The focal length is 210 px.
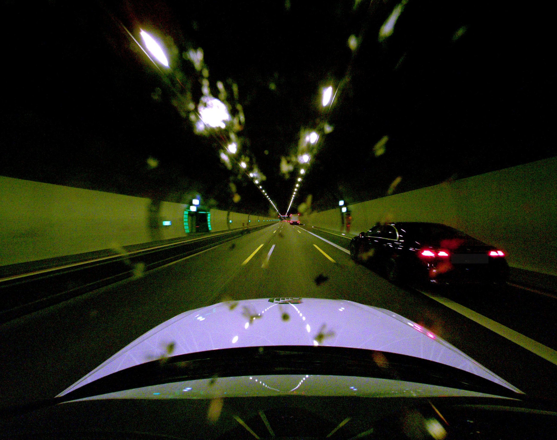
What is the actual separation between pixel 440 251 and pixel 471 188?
606 cm

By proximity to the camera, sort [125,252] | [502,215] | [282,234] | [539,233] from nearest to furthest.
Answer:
1. [539,233]
2. [502,215]
3. [125,252]
4. [282,234]

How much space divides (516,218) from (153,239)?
1869 centimetres

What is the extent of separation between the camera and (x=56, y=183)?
28.8 feet

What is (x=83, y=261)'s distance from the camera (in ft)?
27.8

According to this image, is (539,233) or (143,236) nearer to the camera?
(539,233)

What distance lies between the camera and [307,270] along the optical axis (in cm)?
640

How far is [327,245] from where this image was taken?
12.5 meters

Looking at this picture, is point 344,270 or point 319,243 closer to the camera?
point 344,270

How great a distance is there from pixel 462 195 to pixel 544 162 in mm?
2770

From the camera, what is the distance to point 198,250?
34.3 ft

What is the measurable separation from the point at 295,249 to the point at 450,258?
7.68 meters

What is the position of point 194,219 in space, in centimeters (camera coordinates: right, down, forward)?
(-1048, 10, 2481)

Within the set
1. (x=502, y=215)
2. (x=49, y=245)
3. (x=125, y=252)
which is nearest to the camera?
(x=502, y=215)

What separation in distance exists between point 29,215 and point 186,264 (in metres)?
6.49

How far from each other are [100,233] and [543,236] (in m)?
17.5

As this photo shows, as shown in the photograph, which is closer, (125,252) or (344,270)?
(344,270)

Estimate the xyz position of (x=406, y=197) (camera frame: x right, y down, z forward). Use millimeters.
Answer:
(7004, -1170, 11800)

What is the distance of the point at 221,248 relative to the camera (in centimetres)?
1189

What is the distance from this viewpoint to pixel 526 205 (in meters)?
6.05

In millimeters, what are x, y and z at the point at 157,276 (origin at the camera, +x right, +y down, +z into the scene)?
(-3555, 1622, 5936)

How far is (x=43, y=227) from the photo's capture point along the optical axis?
27.8 feet

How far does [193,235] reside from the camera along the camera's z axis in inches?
848
